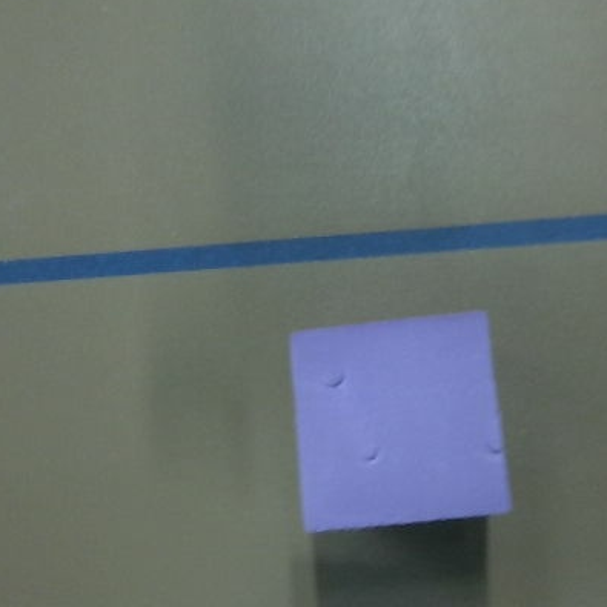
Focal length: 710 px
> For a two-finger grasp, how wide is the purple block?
0.060 metres
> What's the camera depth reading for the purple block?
0.215 metres
